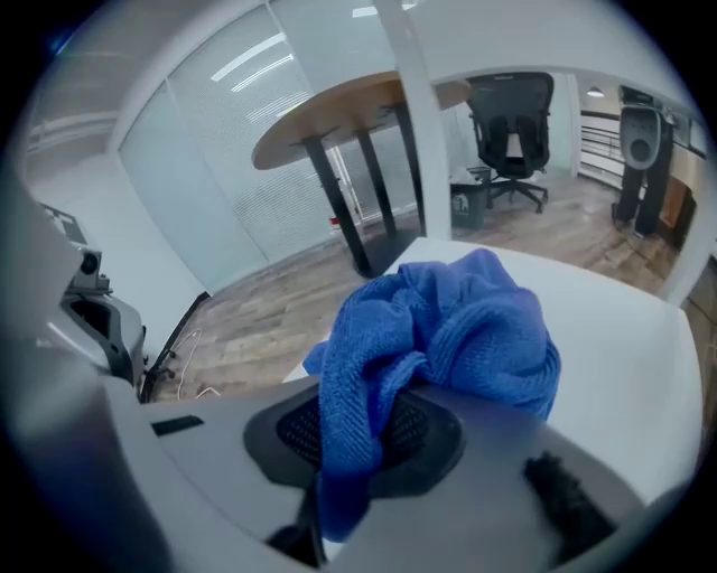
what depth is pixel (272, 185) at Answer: Roughly 1.22 metres
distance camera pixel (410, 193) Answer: Roughly 1.40 metres
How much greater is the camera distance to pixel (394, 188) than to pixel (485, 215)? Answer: Roughly 0.37 metres
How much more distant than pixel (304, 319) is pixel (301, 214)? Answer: Roughly 0.55 metres
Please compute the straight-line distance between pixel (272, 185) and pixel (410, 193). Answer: Roughly 1.23 metres
